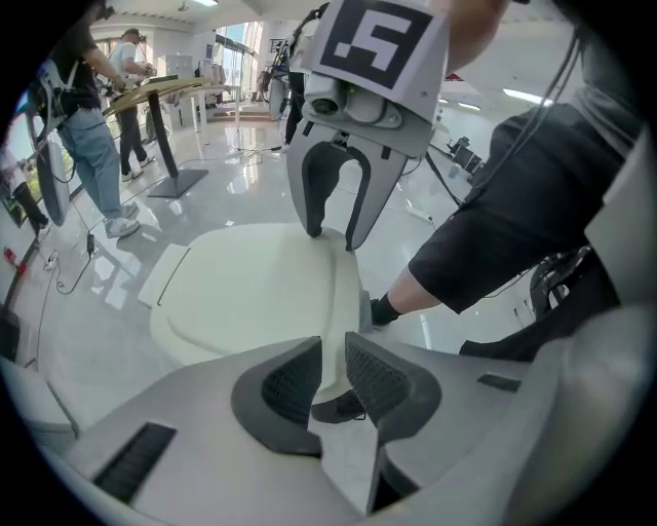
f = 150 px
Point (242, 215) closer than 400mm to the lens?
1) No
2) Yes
1
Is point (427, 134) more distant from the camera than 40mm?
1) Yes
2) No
1
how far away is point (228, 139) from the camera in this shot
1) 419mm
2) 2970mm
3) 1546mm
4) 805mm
3
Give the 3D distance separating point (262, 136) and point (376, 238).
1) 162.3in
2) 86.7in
2
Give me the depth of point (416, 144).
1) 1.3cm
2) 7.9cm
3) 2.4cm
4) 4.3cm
2
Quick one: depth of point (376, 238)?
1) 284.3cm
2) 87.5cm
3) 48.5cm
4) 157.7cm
2
